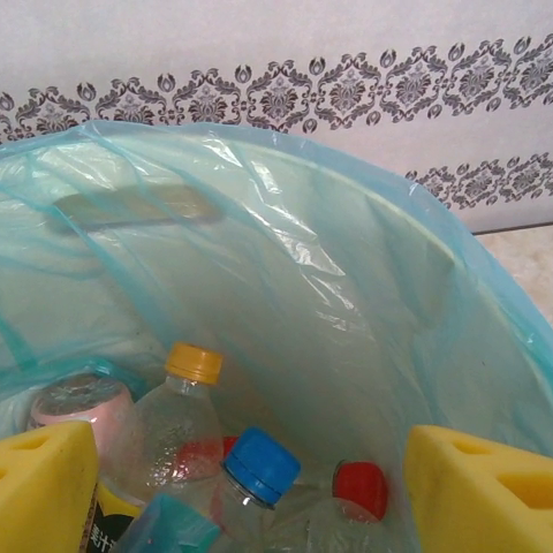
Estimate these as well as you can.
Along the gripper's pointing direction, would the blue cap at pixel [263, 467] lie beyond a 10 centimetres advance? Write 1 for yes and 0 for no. 0
